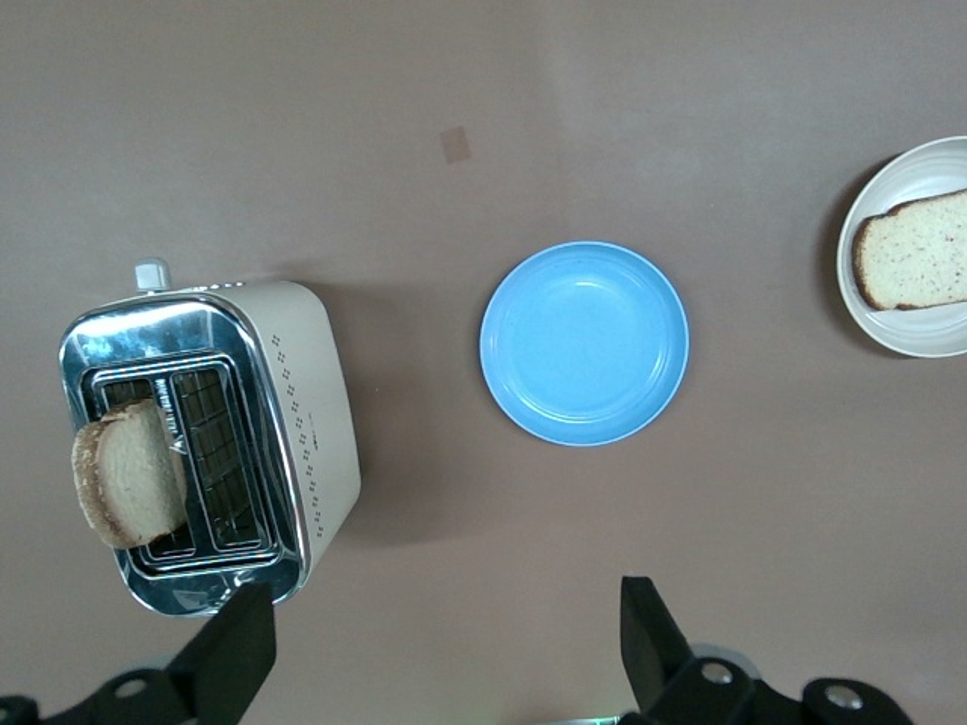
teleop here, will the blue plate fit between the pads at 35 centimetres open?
Yes.

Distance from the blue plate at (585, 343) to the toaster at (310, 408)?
26.6 centimetres.

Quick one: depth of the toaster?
48.2 centimetres.

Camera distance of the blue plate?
57.7 centimetres.

